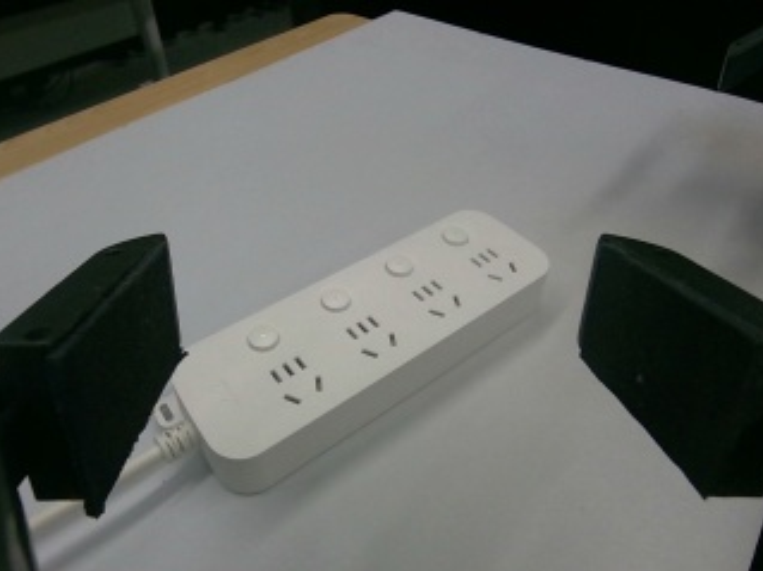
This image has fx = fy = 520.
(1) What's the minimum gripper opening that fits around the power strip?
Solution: 0.073 meters
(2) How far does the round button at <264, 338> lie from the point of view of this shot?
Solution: 0.248 meters
